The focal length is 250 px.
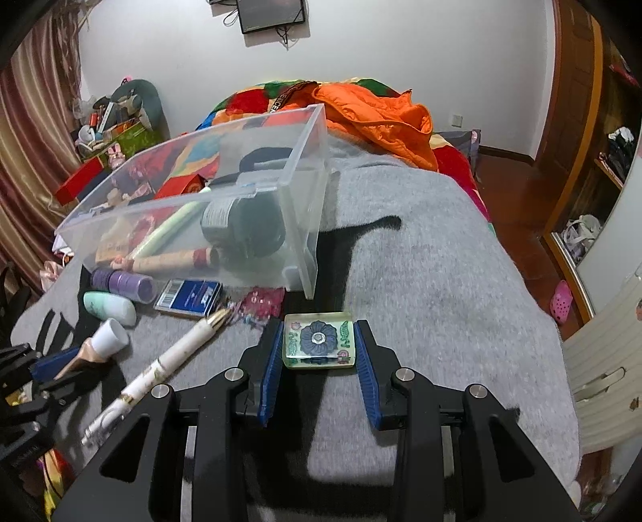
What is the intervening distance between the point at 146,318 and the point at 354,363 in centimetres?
14.8

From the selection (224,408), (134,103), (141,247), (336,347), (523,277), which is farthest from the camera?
(134,103)

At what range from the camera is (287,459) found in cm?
8.7

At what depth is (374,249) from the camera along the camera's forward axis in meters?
0.16

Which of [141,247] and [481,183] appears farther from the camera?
[481,183]

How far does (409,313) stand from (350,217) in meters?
0.09

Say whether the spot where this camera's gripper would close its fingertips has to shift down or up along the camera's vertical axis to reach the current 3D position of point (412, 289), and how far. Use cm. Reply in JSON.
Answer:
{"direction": "up", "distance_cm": 2.3}

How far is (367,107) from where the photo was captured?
39.6cm

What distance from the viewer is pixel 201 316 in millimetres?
139

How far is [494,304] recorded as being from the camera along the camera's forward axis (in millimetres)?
123

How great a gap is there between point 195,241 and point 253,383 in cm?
8.9

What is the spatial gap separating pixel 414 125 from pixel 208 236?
521 mm

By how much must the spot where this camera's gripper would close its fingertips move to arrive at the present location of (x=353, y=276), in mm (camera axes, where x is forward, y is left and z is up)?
(23, -22, 30)

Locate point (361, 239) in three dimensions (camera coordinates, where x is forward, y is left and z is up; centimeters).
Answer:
(16.8, -3.1, 1.8)

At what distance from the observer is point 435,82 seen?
1222 millimetres

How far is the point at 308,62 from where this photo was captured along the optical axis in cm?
120.6

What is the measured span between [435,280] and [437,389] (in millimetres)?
84

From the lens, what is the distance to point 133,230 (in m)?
0.12

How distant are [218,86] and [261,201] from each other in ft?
6.05

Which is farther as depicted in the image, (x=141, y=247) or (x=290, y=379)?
(x=141, y=247)

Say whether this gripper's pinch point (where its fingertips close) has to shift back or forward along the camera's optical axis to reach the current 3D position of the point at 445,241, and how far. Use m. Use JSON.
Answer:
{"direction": "forward", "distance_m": 0.032}

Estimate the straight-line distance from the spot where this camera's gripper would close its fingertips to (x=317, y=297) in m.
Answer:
0.03

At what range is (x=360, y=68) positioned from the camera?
122.5cm

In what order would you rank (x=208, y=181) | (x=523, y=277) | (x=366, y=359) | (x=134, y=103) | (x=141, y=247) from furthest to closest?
(x=134, y=103)
(x=523, y=277)
(x=208, y=181)
(x=141, y=247)
(x=366, y=359)

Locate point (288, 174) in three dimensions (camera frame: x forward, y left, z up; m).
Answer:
(0.099, 0.012, 0.039)

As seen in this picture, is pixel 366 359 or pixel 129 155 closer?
pixel 366 359

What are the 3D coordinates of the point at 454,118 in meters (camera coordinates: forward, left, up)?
(1.409, -1.048, 1.116)
